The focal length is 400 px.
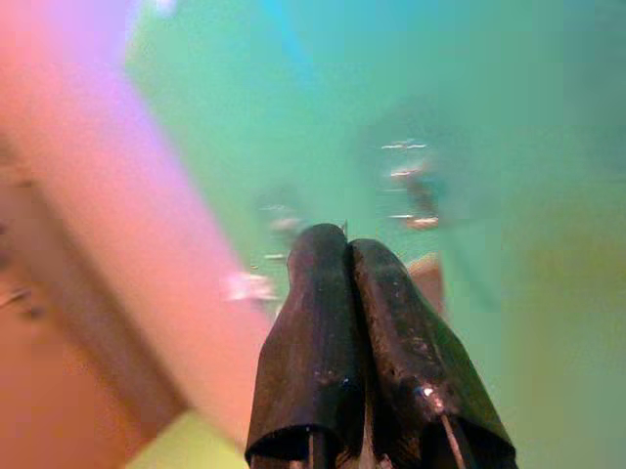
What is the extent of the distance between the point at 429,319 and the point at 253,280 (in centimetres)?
24.3

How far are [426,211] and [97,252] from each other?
2.118 feet

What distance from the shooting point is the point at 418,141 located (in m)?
0.138

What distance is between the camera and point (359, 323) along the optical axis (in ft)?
0.227

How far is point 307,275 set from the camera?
0.236 feet

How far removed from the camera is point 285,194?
208mm

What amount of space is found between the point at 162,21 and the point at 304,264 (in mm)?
195

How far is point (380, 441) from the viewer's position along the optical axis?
6.1cm

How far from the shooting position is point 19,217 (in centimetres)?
81.6

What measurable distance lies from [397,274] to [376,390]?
21 millimetres

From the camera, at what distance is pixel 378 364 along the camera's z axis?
0.061 metres

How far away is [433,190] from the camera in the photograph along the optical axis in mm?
143

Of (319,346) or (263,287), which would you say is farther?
(263,287)

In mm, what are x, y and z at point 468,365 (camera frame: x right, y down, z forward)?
(24, 21, 62)

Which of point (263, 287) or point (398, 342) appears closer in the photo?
point (398, 342)

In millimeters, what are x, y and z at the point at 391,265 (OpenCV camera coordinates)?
(15, 7, 76)

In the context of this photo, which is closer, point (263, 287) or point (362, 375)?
point (362, 375)

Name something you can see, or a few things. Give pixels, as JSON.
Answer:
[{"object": "tag", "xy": [426, 275]}]
